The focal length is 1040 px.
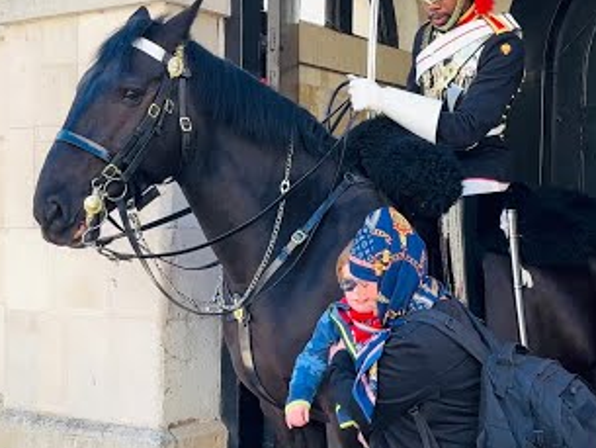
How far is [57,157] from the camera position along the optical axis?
3.79 metres

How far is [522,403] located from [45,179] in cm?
194

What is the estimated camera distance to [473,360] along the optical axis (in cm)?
291

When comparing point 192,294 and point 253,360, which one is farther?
point 192,294

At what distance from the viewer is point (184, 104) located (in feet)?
12.7

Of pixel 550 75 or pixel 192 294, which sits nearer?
pixel 192 294

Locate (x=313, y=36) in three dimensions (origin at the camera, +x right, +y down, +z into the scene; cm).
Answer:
(10, -118, 655)

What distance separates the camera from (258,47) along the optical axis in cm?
523

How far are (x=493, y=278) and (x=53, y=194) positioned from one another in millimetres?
1676

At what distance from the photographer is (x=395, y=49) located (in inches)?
287

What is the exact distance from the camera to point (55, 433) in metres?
5.15

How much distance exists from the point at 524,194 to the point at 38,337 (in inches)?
101

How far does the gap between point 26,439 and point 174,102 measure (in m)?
2.26

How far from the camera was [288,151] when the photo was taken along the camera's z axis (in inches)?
158

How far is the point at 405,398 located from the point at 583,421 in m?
0.49

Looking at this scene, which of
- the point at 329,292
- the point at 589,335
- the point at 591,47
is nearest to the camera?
the point at 329,292

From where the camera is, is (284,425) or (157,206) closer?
(284,425)

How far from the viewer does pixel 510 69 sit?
3896mm

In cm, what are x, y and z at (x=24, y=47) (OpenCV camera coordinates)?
(-140, -90, 543)

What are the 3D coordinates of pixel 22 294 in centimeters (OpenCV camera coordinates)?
(-140, 36, 537)

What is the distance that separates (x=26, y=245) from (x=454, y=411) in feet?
10.1

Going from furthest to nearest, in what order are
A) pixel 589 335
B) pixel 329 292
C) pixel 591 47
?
pixel 591 47 → pixel 589 335 → pixel 329 292

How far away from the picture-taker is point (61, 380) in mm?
5195
